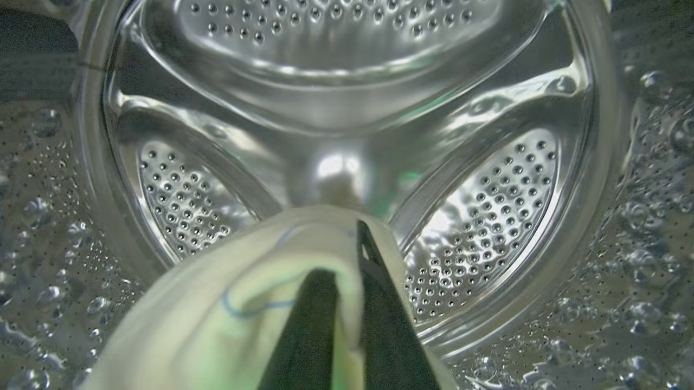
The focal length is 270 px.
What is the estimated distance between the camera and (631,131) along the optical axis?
219 mm

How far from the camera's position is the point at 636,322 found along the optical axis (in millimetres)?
217

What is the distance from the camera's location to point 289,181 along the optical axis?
0.29 meters

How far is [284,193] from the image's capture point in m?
0.30
